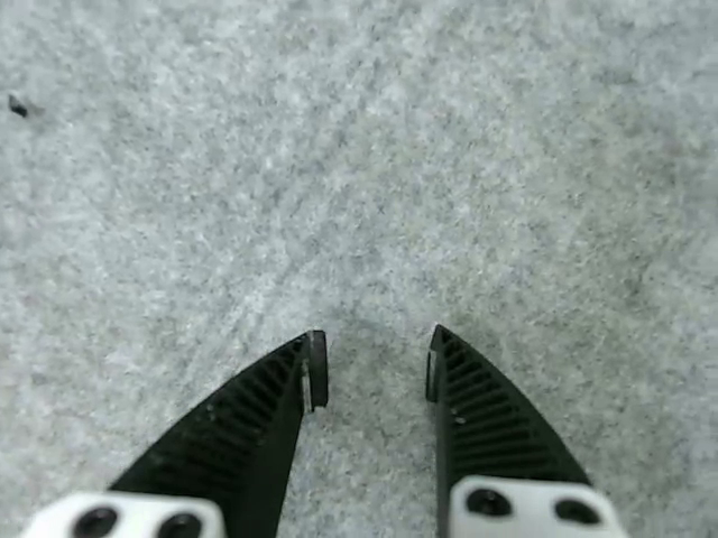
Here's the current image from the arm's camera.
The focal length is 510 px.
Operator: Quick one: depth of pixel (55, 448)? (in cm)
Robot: 13.6 centimeters
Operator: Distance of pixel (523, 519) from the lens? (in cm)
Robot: 7.1 centimeters
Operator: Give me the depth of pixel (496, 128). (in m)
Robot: 0.133 meters
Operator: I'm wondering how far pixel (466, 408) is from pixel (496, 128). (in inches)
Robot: 2.9 inches
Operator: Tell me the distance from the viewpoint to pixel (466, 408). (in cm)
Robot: 9.8 centimeters
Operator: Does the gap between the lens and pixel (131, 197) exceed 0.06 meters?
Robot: Yes
